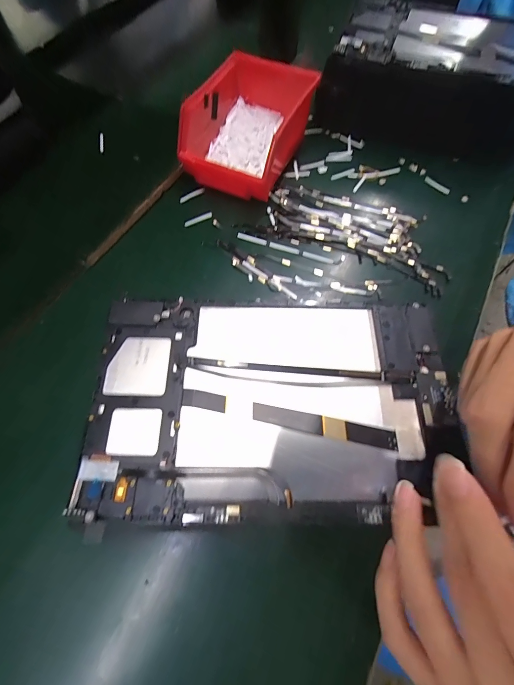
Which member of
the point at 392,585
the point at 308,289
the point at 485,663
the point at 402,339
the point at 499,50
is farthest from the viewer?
the point at 499,50

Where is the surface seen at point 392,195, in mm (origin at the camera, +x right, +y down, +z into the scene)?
(157, -170, 378)

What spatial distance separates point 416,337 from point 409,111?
11.66 inches

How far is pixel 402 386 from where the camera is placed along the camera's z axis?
222 millimetres

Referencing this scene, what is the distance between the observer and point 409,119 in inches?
14.75

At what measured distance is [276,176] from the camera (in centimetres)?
39.4

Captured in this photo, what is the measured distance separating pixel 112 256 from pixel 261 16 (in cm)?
43.3

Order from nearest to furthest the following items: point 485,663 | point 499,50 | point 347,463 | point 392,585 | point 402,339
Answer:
point 485,663 → point 392,585 → point 347,463 → point 402,339 → point 499,50

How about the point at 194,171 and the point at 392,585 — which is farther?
the point at 194,171

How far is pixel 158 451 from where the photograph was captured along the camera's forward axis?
0.660ft

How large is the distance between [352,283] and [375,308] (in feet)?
0.265

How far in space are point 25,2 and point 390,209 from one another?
1605 millimetres

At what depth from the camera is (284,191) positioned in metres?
0.372

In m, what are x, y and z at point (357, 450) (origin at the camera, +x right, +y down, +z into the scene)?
(0.063, 0.068, 0.205)

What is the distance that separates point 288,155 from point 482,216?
0.755 ft

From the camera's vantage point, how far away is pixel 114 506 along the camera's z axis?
188 millimetres

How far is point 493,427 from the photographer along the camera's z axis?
0.449ft

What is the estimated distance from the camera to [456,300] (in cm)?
31.3

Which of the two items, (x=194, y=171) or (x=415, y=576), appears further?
(x=194, y=171)

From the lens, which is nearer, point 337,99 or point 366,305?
point 366,305

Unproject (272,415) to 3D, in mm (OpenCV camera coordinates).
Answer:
(10, 48, 215)

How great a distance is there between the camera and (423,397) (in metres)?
0.218

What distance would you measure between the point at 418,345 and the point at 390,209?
199 mm
